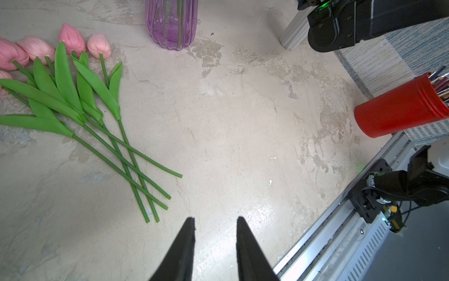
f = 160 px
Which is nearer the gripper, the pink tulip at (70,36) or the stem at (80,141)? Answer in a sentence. The stem is the nearer one.
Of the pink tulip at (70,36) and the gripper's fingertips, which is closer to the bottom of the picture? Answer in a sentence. The gripper's fingertips are nearer the bottom of the picture than the pink tulip at (70,36).
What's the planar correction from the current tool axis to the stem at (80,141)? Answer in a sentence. Aligning the claw with the stem at (80,141) in the end effector's frame takes 20.7 cm left and 2.5 cm down.
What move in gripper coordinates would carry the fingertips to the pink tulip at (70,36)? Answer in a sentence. It's 23.8 cm left, 10.8 cm up and 23.4 cm forward.
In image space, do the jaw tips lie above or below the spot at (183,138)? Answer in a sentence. In the image, the jaw tips are below the spot at (183,138).
